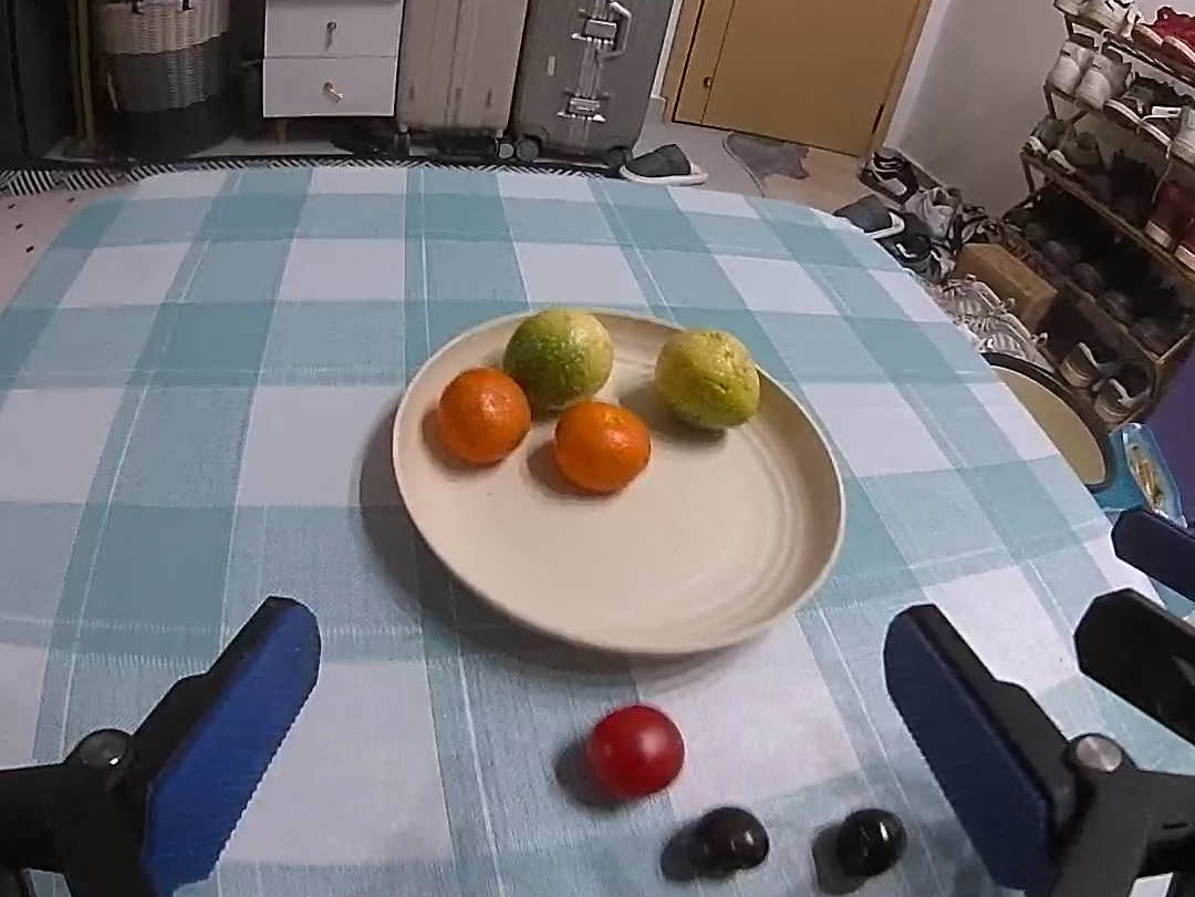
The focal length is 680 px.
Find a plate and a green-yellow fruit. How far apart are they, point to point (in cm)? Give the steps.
Plate: at (727, 531), depth: about 30.8 cm
Green-yellow fruit: at (708, 375), depth: about 33.2 cm
Difference in the image plane: about 7.3 cm
Depth difference = 33.2 - 30.8 = 2.4 cm
Straight-line distance = sqrt(difference in the image plane^2 + depth difference^2) = sqrt(7.3^2 + 2.4^2) = 7.7 cm
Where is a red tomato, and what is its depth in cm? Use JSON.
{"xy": [634, 750], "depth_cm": 21.6}
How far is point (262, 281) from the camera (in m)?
0.421
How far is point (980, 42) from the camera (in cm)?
233.0
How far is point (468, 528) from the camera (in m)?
0.281
